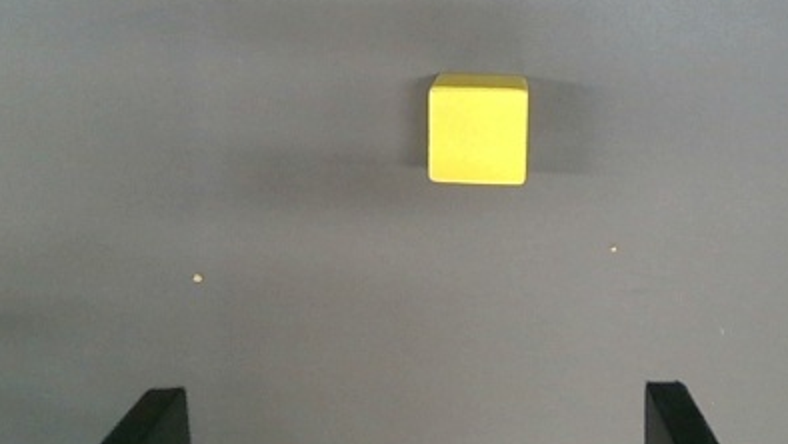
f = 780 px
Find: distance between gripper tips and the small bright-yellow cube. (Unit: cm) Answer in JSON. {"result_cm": 23.2}
